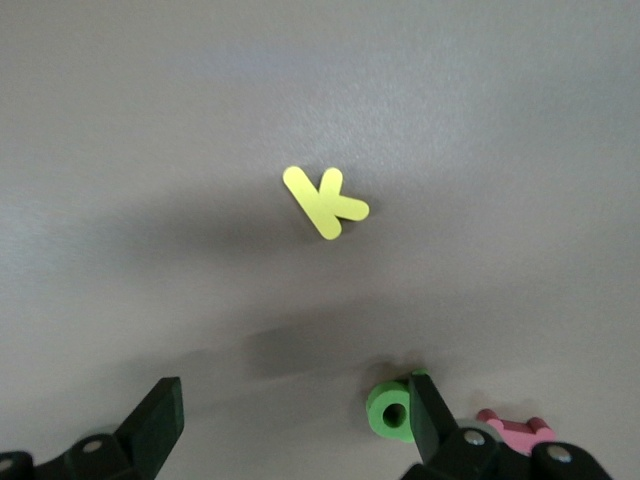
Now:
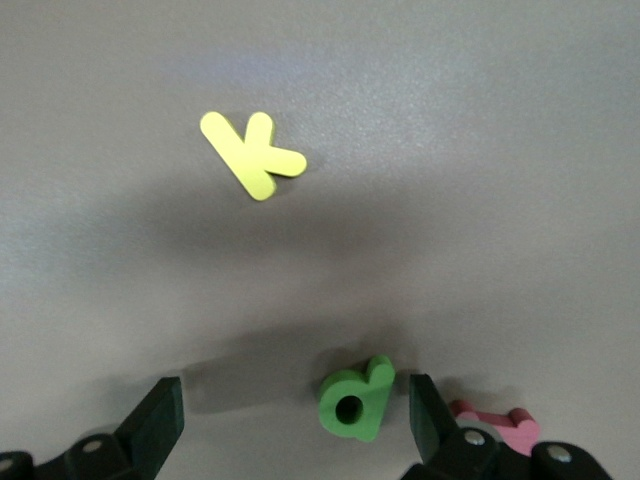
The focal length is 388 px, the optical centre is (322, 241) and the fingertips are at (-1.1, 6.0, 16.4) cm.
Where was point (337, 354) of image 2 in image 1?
[384, 368]
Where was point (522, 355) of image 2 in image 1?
[540, 372]
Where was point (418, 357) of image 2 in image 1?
[452, 372]
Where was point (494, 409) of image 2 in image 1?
[516, 418]
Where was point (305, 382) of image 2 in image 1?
[356, 390]
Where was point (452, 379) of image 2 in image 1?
[480, 391]
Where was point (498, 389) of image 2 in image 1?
[519, 401]
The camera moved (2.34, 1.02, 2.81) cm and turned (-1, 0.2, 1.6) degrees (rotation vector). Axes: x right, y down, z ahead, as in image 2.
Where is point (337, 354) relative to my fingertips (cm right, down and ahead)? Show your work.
Match in image 1: (384, 368)
Lens distortion: small
With the camera's turn undone = (384, 368) rotated by (1, -0.2, -1.6) degrees = (386, 359)
Shift in x = 386 − 337 = 49 px
Pixels from centre = 386 − 322 = 64 px
Depth = (focal length × move right − pixels from centre × move ahead) ÷ shift = (388 × 2.34 − 64 × 2.81) ÷ 49 = (907.92 − 179.84) ÷ 49 = 728.08 ÷ 49 = 14.9 cm
Right of the camera = (x − centre x) × depth ÷ focal length = (337 − 322) × 14.9 ÷ 388 = 0.6 cm
Down from the camera = (y − centre y) × depth ÷ focal length = (354 − 241) × 14.9 ÷ 388 = 4.3 cm
From the fingertips = (right, down, depth) − fingertips = (0.6, 4.3, 14.9) − (-1.1, 6.0, 16.4) = (1.7, -1.7, -1.5) cm
If I closed now, would that point be between the fingertips? maybe
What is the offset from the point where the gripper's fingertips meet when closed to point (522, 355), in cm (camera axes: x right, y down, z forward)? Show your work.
Match in image 1: (540, 372)
Lens distortion: small, but the parallax is too slight for a reliable depth
Depth by eye ≈ 14.6 cm
Right of the camera = (x − centre x) × depth ÷ focal length = (522 − 322) × 14.6 ÷ 388 = 7.5 cm
Down from the camera = (y − centre y) × depth ÷ focal length = (355 − 241) × 14.6 ÷ 388 = 4.3 cm
From the fingertips = (right, down, depth) − fingertips = (7.5, 4.3, 14.6) − (-1.1, 6.0, 16.4) = (8.6, -1.7, -1.8) cm
If I closed now, would that point be between the fingertips? no
